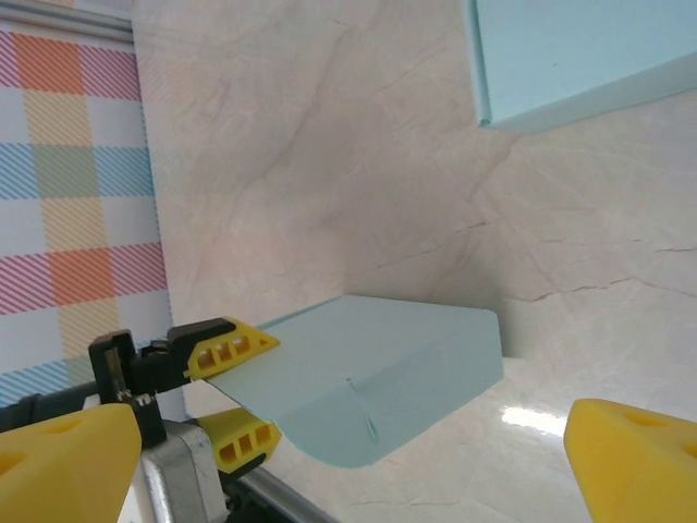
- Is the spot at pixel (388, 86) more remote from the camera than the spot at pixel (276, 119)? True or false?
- false
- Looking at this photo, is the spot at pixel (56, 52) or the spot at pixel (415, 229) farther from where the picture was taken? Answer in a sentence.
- The spot at pixel (56, 52) is further.
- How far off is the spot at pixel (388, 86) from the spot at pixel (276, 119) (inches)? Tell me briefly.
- Just about 5.9 inches.
